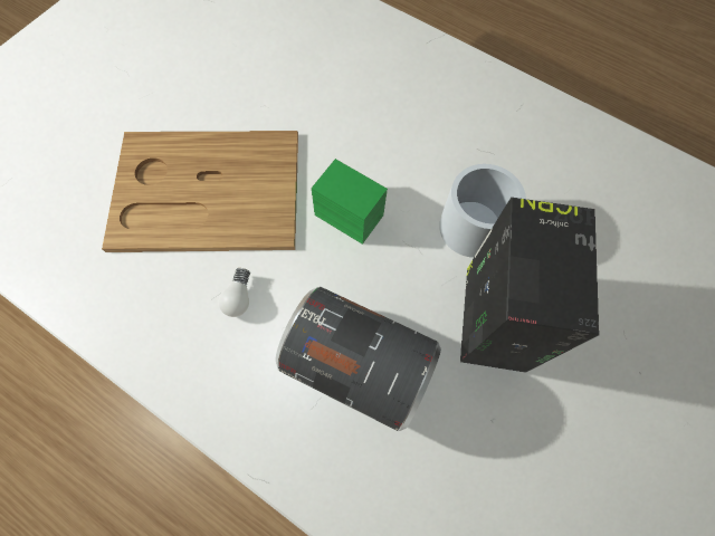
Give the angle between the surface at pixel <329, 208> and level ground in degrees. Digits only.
90
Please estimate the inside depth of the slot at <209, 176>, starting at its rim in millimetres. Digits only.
5
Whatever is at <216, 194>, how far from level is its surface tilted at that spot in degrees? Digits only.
0
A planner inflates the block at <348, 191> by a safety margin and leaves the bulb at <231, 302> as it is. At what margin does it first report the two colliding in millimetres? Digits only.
84
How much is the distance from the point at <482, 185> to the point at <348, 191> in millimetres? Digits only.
125
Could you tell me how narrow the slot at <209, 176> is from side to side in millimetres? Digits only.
11
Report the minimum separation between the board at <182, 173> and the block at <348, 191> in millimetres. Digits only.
18
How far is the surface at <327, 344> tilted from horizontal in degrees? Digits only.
14
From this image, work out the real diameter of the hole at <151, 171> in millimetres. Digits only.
31
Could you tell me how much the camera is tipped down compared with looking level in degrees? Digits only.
68
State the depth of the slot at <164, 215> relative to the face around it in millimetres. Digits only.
4
